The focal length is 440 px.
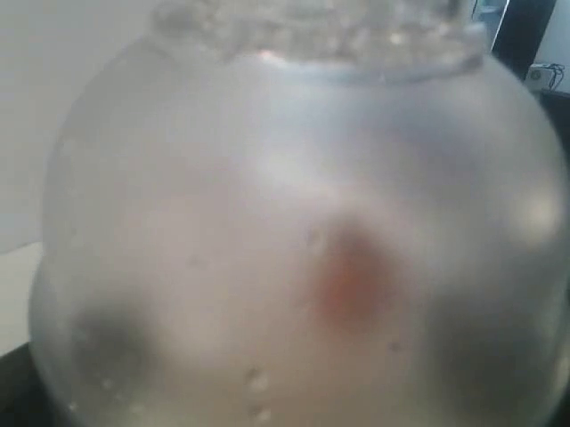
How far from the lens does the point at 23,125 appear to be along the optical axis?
402mm

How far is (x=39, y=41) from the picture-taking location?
388mm

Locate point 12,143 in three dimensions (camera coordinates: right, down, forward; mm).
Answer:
(-244, -46, 400)

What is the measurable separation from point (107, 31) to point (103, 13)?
0.02m

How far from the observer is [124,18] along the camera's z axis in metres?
0.45

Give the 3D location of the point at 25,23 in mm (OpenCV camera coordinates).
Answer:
(-218, -144, 373)

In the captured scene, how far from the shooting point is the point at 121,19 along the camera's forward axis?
444mm

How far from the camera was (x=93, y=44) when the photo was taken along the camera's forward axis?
1.412ft

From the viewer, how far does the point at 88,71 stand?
17.14 inches

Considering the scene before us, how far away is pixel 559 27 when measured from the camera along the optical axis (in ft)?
10.83

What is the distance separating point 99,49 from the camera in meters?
0.44

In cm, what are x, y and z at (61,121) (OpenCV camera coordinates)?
(-21.6, -7.1, 43.0)

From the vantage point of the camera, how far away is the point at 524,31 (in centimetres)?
323.1
